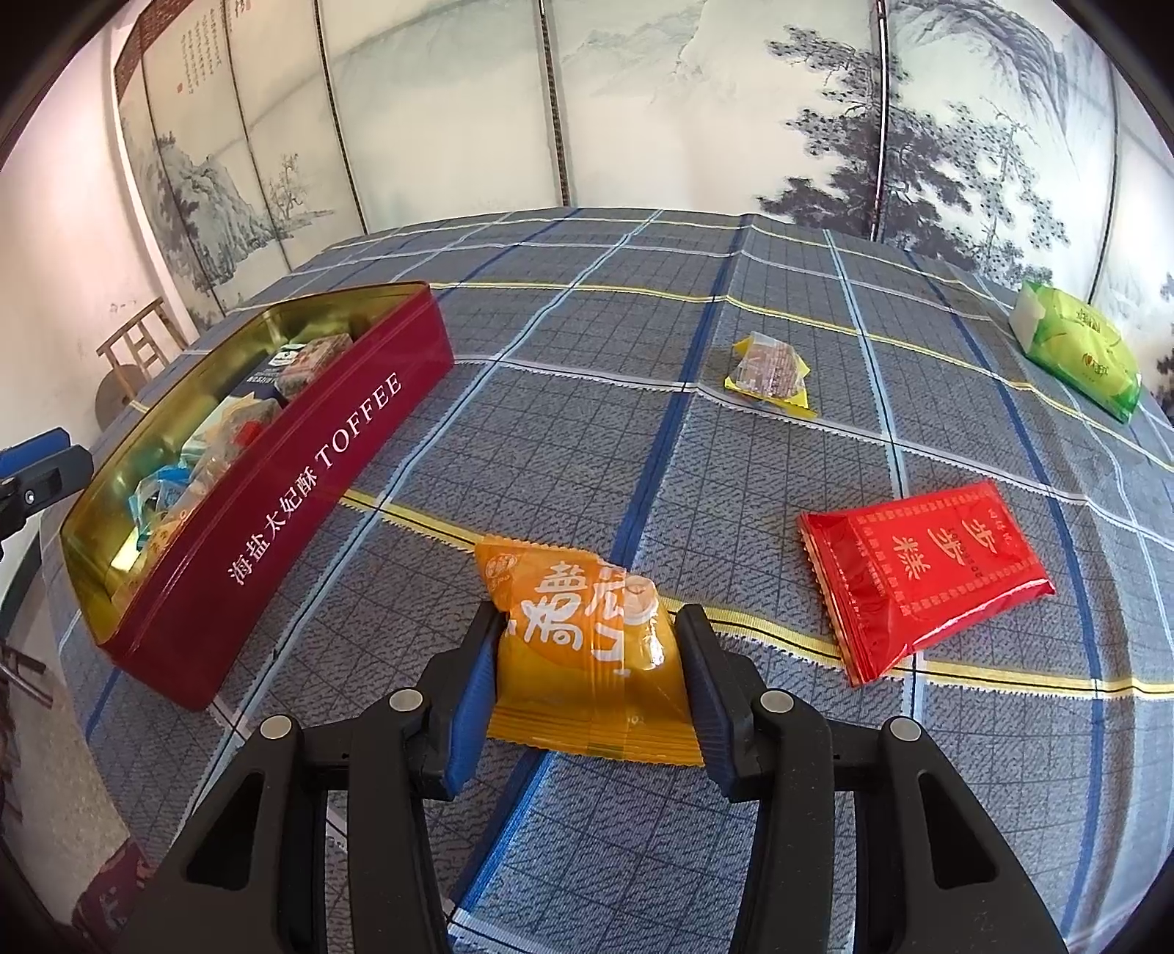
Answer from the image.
### With x increasing rightward in the image, would sorting the list [the orange packet at x=588, y=660, the red packet at x=915, y=571] by descending x leave it unchanged?
no

### Which way should the camera pan to bring the red packet at x=915, y=571 to the middle of the frame: left or right?
right

